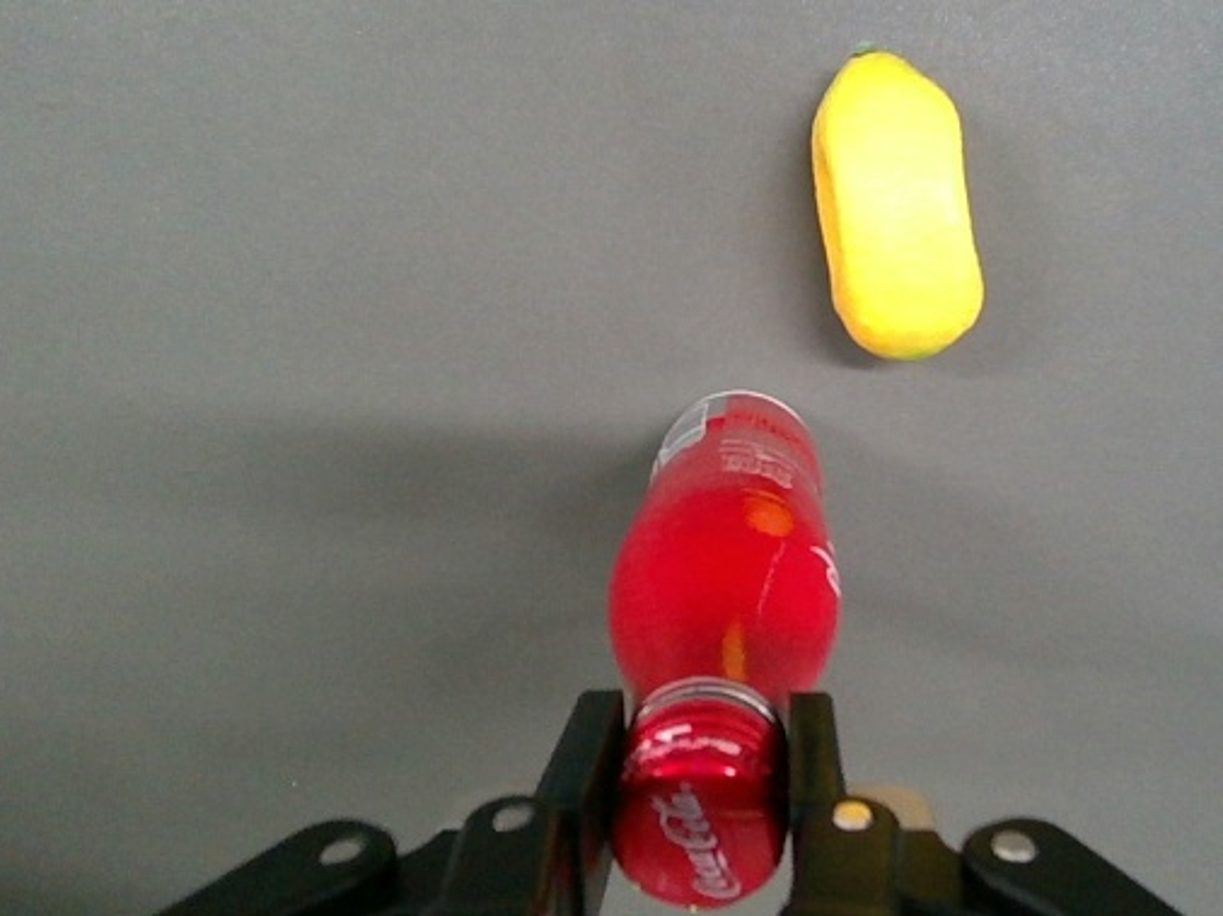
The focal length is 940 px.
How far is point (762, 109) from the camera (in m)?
0.284
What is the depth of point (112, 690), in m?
0.328
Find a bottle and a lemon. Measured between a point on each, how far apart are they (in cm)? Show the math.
Bottle: at (726, 588), depth ≈ 17.4 cm
Lemon: at (888, 146), depth ≈ 24.3 cm
Gap in the image plane ≈ 11.1 cm
Depth gap = 24.3 − 17.4 = 6.9 cm
Straight-line distance = √(gap in the image plane² + depth gap²) = √(11.1² + 6.9²) = 13.1 cm
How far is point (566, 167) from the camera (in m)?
0.287
